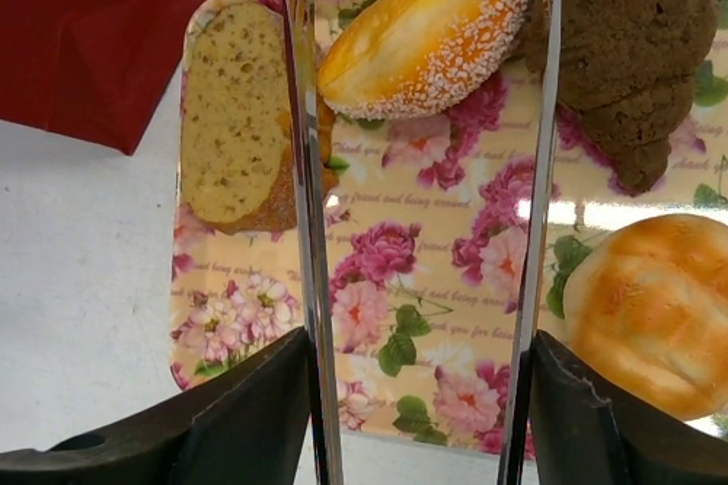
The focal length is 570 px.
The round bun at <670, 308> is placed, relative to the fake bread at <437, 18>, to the right in this shot.
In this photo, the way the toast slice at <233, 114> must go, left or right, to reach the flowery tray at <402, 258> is right.
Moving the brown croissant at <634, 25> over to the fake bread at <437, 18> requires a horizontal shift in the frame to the left.
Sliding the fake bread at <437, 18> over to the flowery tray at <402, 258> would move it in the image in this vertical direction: down.
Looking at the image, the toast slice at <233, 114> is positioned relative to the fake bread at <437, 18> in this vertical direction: down.
